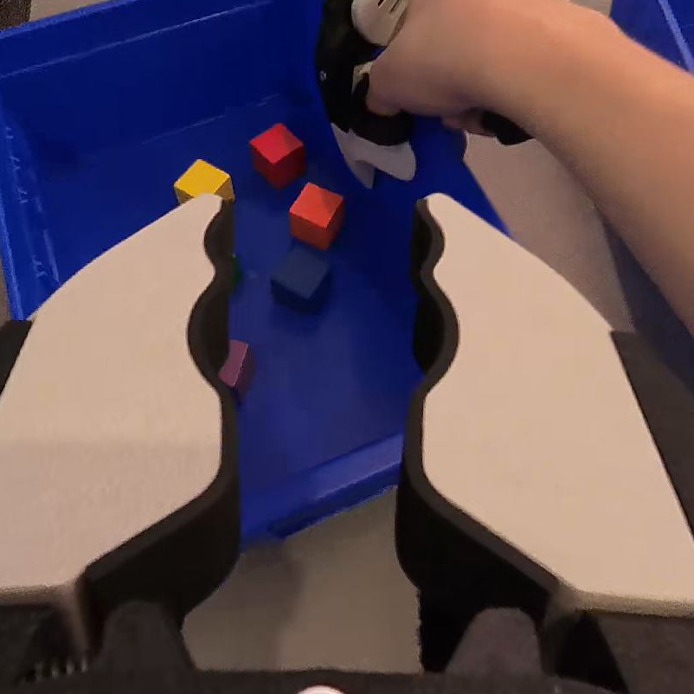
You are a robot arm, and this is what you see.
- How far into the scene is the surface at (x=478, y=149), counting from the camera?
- 0.448 m
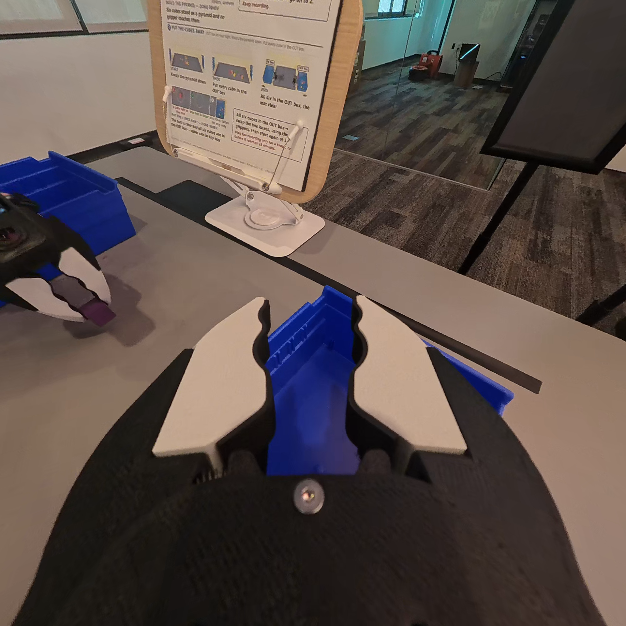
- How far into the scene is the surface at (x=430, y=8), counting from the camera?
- 4.957 m
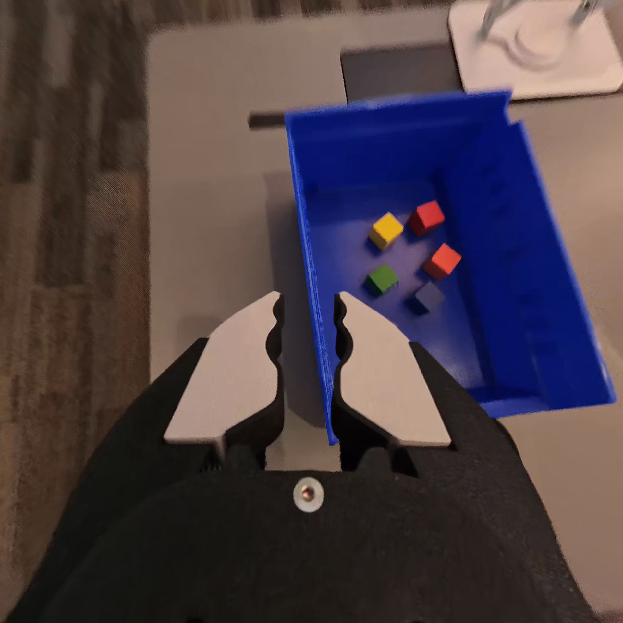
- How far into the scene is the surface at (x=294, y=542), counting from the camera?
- 0.043 m
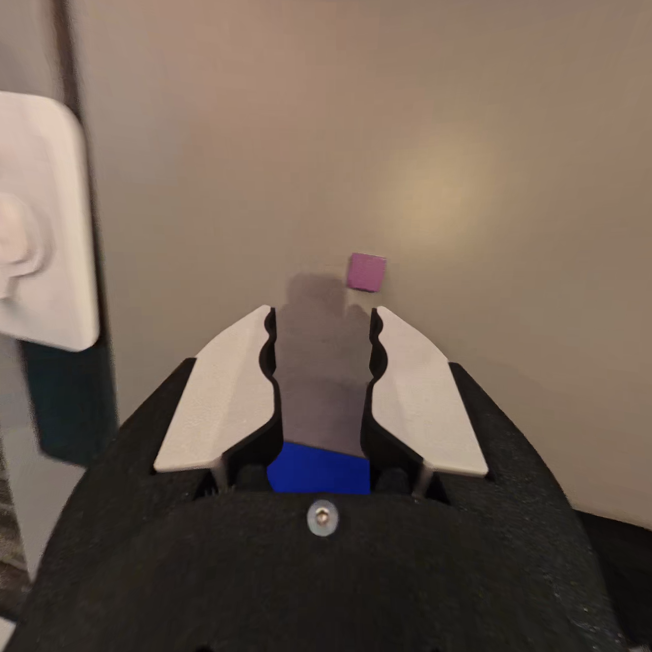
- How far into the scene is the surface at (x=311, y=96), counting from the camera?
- 0.195 m
